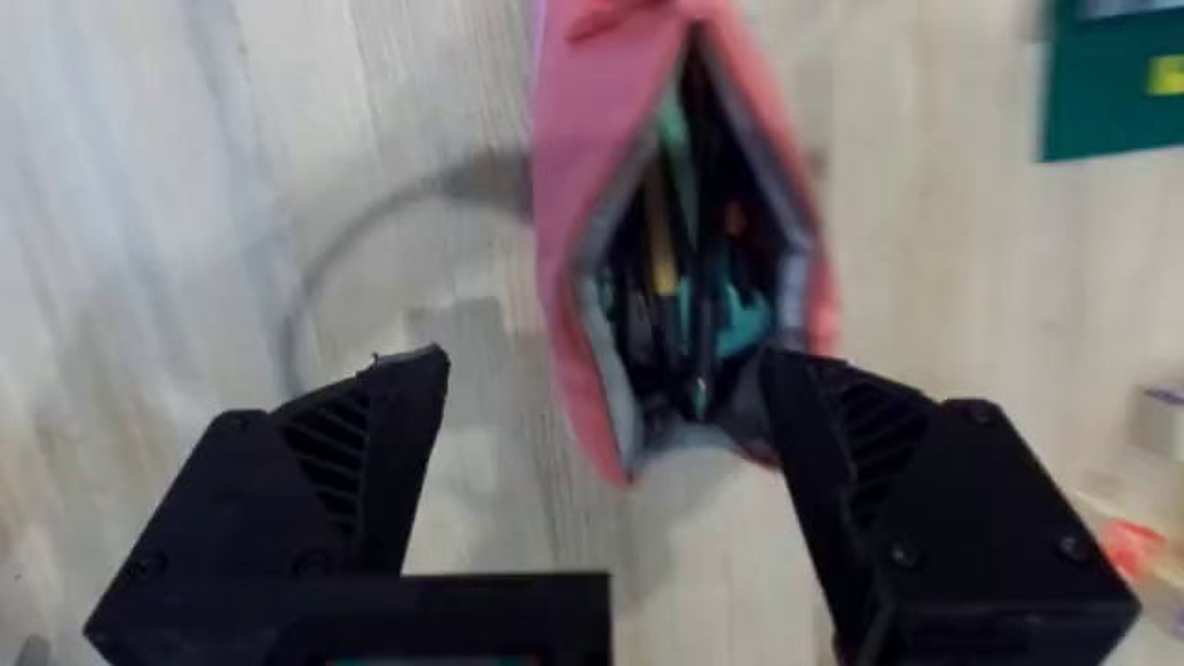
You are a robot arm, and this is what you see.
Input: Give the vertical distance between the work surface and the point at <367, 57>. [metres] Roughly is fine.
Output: 0.00 meters
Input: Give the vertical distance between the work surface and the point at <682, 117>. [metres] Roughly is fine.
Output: 0.04 meters
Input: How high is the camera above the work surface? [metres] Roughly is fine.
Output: 0.31 meters
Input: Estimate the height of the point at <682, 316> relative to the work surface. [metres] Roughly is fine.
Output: 0.03 meters
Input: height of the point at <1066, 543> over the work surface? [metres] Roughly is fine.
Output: 0.23 meters
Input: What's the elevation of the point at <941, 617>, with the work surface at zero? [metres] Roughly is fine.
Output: 0.24 meters
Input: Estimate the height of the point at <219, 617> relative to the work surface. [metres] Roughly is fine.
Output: 0.24 meters
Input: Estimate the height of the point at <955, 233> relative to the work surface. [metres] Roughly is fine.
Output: 0.00 meters
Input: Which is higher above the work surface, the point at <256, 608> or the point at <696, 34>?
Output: the point at <256, 608>
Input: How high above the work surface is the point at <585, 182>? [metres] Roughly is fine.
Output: 0.08 meters
